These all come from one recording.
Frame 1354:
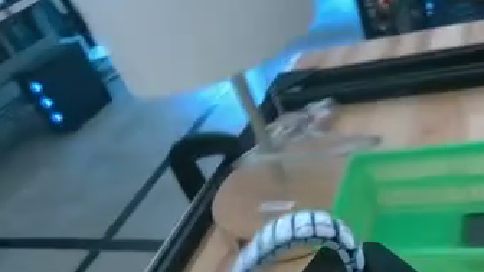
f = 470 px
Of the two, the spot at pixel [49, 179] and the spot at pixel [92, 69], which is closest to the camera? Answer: The spot at pixel [49, 179]
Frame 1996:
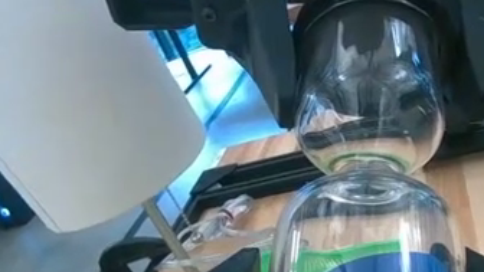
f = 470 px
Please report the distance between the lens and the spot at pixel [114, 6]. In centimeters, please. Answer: 19 cm
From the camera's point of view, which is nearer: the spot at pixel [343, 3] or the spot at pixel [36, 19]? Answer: The spot at pixel [343, 3]
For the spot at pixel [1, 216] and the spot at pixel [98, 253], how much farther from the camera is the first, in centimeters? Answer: 85 cm
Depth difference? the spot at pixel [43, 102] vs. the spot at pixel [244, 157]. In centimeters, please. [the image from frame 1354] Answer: 296 cm
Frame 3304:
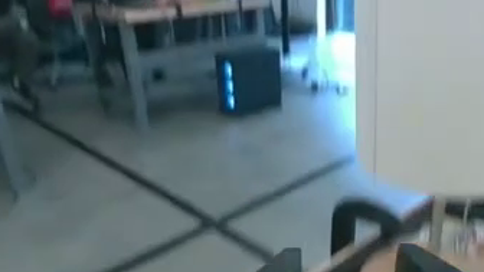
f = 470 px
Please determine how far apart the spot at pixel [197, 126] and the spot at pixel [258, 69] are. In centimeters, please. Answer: 64 cm
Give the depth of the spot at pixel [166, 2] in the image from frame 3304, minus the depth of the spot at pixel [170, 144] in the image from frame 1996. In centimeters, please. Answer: 317 cm
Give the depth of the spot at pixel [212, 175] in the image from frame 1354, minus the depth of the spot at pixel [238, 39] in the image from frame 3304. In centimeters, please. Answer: -345 cm
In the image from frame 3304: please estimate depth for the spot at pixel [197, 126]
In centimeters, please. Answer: 366 cm
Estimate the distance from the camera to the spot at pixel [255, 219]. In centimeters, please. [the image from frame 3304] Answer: 230 cm
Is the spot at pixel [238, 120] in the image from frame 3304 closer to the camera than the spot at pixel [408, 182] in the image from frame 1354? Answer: No
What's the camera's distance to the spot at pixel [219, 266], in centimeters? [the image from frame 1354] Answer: 42 cm
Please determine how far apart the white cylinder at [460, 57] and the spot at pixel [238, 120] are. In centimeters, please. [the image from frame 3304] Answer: 341 cm
